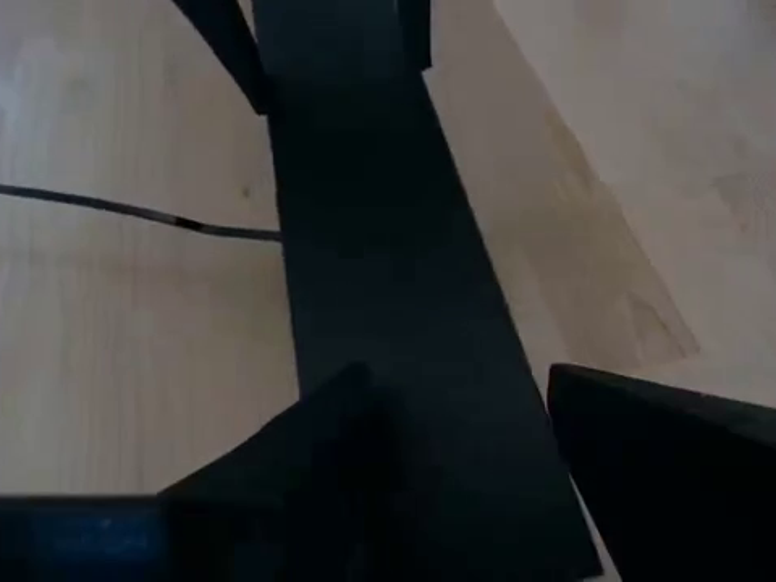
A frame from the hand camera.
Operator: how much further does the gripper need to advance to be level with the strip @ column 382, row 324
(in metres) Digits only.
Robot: 0.008
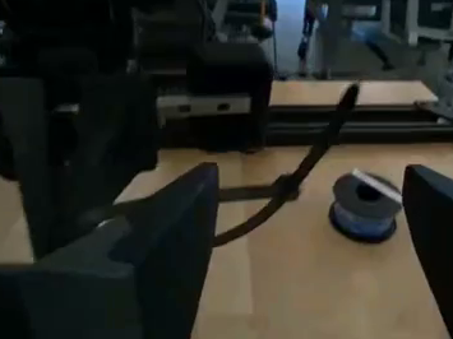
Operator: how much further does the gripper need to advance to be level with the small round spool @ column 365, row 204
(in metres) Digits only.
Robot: 0.236
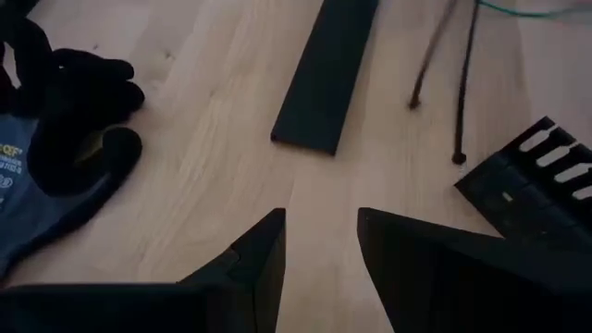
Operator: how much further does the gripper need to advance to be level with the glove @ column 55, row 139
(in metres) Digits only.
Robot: 0.088
